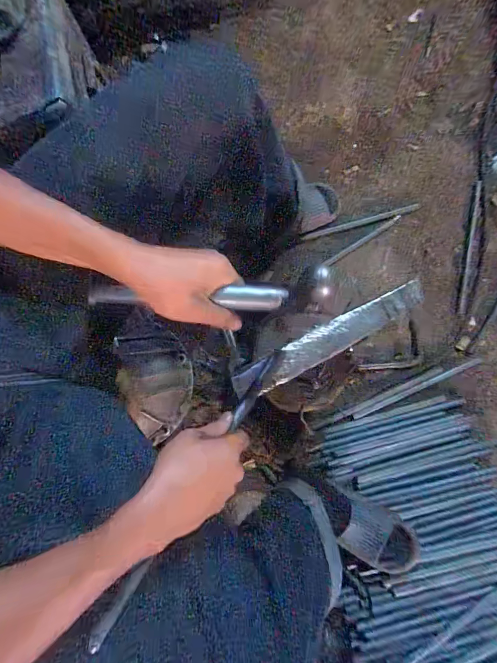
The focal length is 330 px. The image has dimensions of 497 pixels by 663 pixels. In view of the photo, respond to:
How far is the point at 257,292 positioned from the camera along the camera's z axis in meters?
0.331

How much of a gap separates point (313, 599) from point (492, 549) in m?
0.413

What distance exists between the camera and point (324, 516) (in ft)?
1.973

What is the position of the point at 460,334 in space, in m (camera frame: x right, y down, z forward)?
(0.518, 0.006, 0.798)

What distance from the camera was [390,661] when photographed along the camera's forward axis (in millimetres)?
621

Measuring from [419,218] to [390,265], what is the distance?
145mm

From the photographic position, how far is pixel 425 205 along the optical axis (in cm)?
84.3

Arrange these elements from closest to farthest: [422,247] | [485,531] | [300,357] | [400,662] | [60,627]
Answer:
[60,627] → [300,357] → [400,662] → [485,531] → [422,247]

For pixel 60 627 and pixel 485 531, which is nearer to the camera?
pixel 60 627

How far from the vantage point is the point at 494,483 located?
2.345ft

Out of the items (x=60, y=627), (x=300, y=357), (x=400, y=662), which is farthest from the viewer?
(x=400, y=662)

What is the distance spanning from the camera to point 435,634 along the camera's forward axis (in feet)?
2.066

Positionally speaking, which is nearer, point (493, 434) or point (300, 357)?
point (300, 357)

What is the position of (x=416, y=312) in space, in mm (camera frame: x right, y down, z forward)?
(418, -47, 810)

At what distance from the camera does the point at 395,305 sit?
0.465 meters

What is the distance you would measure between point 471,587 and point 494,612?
54mm

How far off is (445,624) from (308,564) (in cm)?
33.7

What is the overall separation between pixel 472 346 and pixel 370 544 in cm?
50.6

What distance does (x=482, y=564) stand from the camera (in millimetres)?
661

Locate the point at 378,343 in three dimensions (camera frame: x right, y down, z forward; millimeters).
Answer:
(318, 29, 797)

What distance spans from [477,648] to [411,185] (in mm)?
1013

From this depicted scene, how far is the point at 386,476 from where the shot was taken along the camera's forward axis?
0.728m
